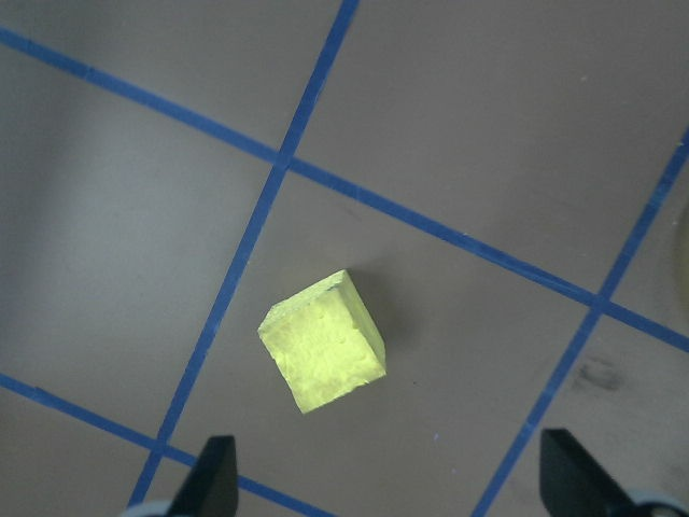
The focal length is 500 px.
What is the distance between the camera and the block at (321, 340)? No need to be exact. ~12 in
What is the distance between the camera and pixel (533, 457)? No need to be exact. ~15 in
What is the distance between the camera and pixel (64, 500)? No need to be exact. ~15 in
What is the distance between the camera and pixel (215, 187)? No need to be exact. ~14 in
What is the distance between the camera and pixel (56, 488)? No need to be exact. ~15 in
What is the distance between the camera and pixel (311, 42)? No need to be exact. ~13 in
